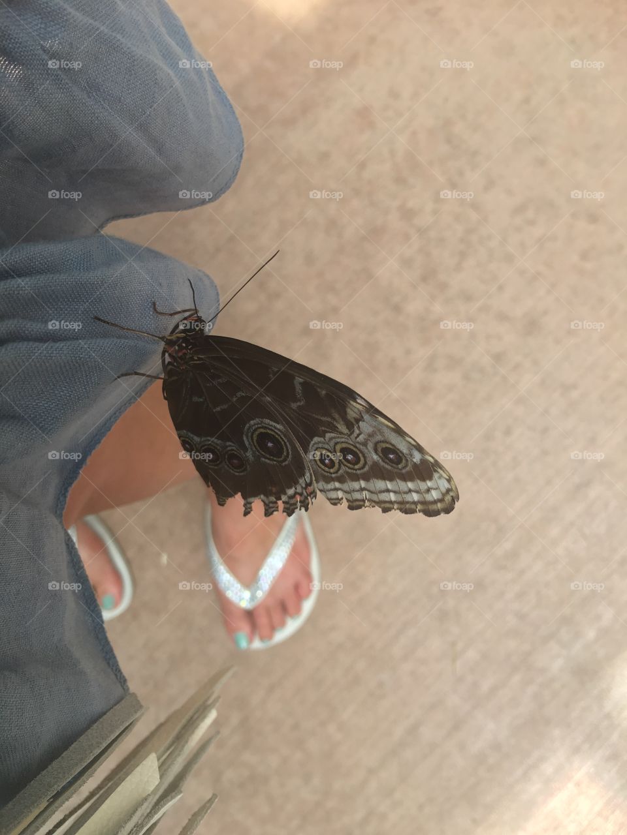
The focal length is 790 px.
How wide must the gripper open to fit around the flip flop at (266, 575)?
8.5 centimetres
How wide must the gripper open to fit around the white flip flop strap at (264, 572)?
8.4 centimetres
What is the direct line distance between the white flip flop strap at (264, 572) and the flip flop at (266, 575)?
0.3 centimetres
